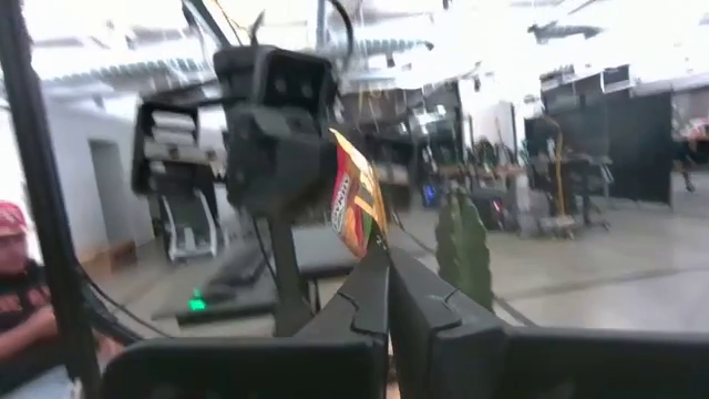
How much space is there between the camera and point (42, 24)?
3.43 m

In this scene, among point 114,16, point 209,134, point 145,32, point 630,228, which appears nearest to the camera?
point 209,134

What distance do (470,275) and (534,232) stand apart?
4.87 meters

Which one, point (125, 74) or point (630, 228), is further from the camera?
point (630, 228)

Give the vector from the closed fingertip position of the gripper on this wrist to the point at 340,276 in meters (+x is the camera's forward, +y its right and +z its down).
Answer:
(0.876, -0.040, 0.187)

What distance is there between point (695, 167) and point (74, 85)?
7.93 metres

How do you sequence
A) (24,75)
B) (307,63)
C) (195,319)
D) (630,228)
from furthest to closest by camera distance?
(630,228) > (195,319) > (24,75) > (307,63)

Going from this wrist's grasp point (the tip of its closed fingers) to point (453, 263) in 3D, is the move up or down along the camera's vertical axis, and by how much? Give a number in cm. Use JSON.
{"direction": "down", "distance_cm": 6.2}

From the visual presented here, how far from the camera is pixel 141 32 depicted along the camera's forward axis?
12.634 ft

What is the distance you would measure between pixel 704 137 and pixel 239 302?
6.24 m

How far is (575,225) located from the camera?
4584mm

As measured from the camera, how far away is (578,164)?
4.84 metres

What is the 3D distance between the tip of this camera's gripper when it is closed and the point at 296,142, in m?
0.09

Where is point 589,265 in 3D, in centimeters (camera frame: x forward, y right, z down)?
(341.7, 228.9, 61.2)

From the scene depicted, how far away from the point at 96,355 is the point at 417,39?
454.9 centimetres

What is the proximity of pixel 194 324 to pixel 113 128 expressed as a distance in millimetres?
4836

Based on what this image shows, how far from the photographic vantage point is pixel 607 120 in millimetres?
4757

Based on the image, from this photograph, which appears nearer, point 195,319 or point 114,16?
point 195,319

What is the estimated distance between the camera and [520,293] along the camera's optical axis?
9.900 feet

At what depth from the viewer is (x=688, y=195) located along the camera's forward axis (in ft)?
15.98

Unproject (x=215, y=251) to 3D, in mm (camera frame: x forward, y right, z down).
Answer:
(3696, -1401, 509)

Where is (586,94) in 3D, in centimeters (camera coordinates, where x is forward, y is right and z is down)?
(473.6, 313.0, -142.1)

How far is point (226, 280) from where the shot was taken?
3.635ft

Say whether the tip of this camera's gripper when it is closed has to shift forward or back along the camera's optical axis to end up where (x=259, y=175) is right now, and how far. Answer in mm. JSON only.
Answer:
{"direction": "forward", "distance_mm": 97}

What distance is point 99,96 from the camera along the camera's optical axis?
4627 mm

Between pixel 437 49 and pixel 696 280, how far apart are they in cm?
358.2

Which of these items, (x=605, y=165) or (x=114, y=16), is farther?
(x=605, y=165)
